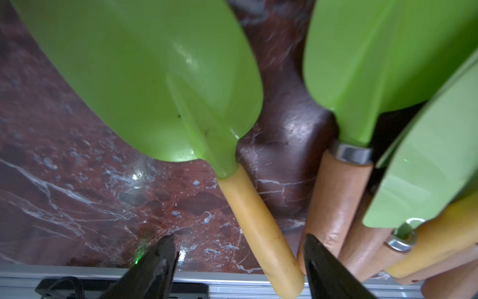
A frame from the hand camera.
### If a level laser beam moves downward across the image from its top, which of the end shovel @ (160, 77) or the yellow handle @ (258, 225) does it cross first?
the end shovel

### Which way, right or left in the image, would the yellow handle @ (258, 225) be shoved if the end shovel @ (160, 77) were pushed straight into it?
right

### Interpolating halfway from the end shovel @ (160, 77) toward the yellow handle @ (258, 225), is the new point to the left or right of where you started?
right

